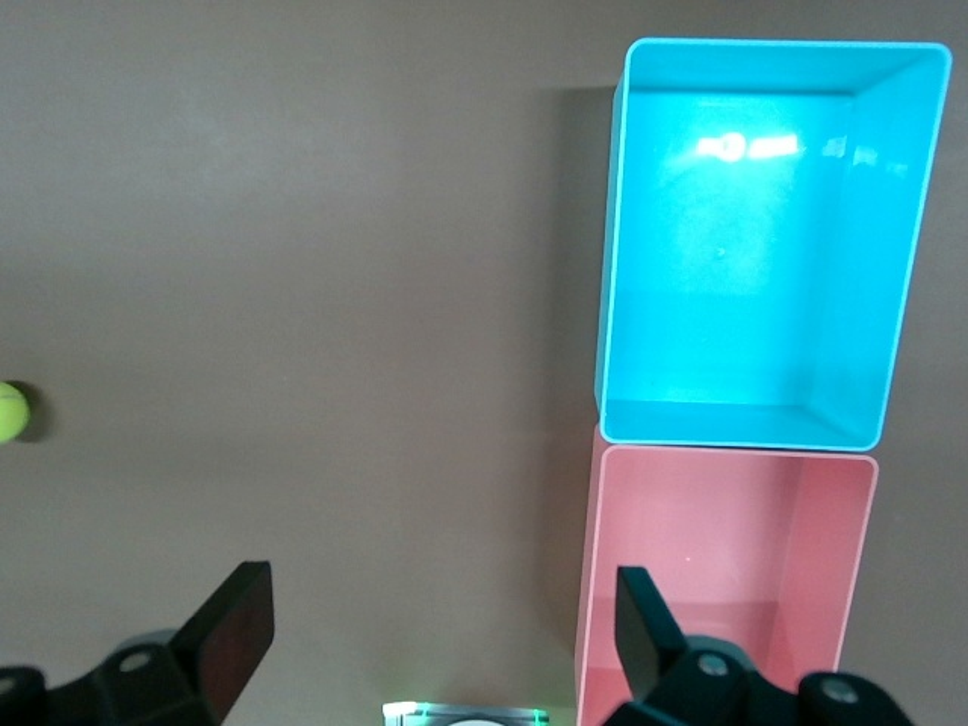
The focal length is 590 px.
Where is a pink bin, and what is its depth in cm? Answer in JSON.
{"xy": [726, 545], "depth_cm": 62.6}
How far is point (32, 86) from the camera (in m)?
0.547
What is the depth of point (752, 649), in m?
0.653
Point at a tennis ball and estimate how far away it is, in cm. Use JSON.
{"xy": [8, 412], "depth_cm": 58.5}
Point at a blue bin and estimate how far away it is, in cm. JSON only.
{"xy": [757, 256], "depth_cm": 56.3}
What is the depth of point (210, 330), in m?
0.594
